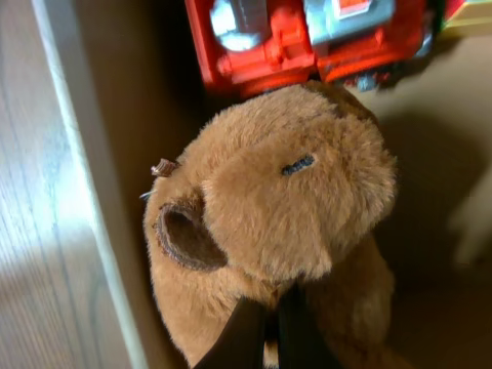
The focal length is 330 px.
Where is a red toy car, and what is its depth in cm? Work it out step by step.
Location: (269, 41)
Edges: (196, 48), (429, 48)
Apparent size = 429 - 196 = 233 px
True size ≈ 9.8 cm
Depth = focal length * true size / apparent size = 330 * 9.8 / 233 = 13.9 cm
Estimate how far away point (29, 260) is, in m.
0.246
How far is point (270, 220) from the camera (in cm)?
8.3
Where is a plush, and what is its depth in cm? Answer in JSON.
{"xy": [271, 198], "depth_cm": 8.4}
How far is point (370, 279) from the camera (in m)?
0.098
